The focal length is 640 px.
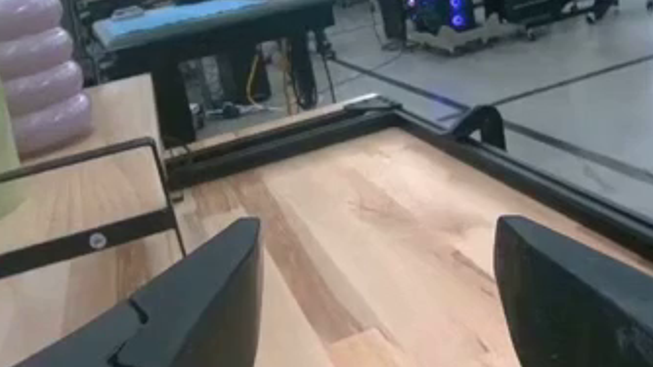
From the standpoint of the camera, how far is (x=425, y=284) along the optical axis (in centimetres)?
47.1

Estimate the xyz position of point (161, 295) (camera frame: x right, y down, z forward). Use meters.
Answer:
(-0.020, 0.013, 0.077)

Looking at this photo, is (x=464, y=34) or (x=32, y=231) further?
(x=464, y=34)

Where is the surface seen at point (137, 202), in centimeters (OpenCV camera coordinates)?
(-9.3, 0.9, 31.2)

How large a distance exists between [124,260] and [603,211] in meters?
0.418

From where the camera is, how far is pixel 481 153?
25.30 inches

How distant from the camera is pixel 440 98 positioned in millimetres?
3753

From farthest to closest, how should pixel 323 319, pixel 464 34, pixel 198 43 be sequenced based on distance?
pixel 464 34 → pixel 198 43 → pixel 323 319

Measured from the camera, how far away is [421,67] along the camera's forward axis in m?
4.538

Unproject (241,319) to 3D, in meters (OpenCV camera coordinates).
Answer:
(-0.012, 0.019, 0.093)

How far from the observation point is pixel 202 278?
0.081m

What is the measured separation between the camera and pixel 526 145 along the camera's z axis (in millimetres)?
2913

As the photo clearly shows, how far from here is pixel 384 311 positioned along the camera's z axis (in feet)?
1.476

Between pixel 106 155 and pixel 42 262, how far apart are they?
0.092 meters

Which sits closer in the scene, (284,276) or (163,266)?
(284,276)

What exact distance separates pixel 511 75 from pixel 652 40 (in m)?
0.979

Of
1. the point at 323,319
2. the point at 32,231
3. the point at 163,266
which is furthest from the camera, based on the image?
the point at 163,266

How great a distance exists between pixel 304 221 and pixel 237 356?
0.515 meters

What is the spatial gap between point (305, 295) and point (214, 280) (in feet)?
1.352

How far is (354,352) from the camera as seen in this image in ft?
1.357

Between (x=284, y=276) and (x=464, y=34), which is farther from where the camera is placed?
(x=464, y=34)

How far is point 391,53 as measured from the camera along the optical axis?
5.024m

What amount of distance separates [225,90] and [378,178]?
10.158 feet
